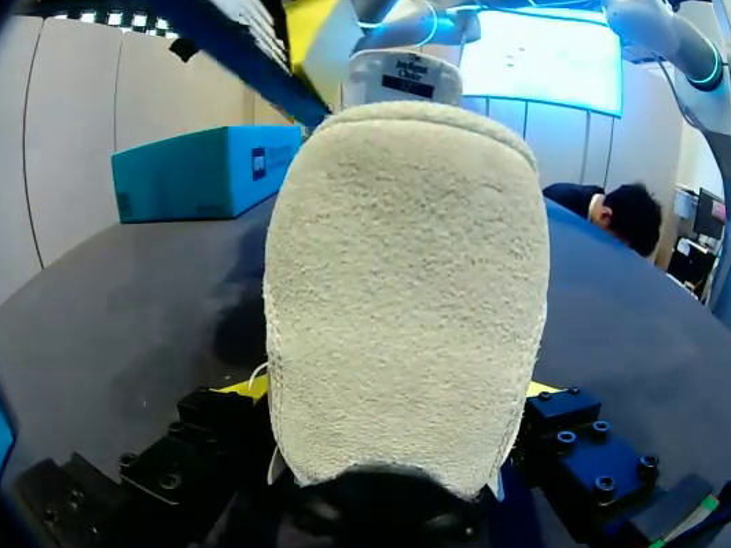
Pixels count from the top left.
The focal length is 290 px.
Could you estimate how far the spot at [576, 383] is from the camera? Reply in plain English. The spot at [576, 383] is at a depth of 12.9 cm.
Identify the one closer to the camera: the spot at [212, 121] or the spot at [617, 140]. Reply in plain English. Comparing the spot at [212, 121] with the spot at [617, 140], the nearer to the camera is the spot at [617, 140].
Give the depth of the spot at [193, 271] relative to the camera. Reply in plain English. The camera is separated from the spot at [193, 271] by 25.5 cm.
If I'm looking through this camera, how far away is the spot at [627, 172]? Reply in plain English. Relative to the camera, the spot at [627, 172] sits at a depth of 151.3 cm.
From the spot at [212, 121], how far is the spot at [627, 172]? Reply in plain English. Measured point to point, the spot at [212, 121] and the spot at [627, 172] are 358.4 cm apart.
